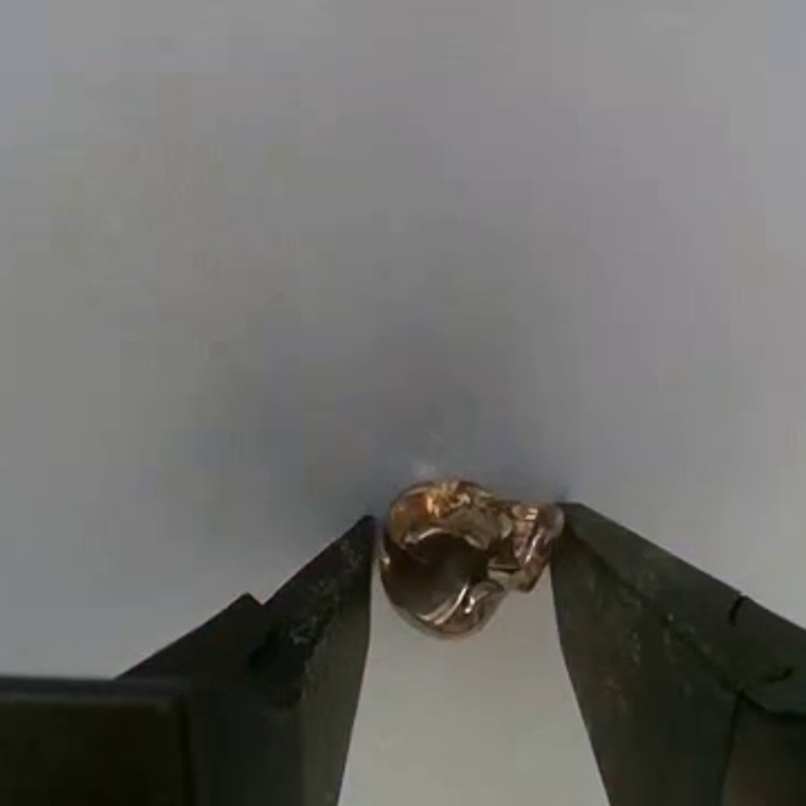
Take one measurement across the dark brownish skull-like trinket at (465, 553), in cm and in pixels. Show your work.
Physical size: about 2.3 cm
Endpoints: (443, 637), (483, 488)
Apparent size = sqrt((483 - 443)^2 + (637 - 488)^2) = 154 px
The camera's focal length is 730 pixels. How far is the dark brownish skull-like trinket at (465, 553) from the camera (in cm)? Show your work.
Distance = focal length * physical size / apparent size = 730 * 2.3 / 154 = 10.9 cm
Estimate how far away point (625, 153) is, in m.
0.091
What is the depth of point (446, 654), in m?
0.110
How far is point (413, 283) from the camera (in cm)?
9.4
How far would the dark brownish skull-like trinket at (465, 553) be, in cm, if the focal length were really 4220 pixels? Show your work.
Distance = focal length * physical size / apparent size = 4220 * 2.3 / 154 = 63.0 cm
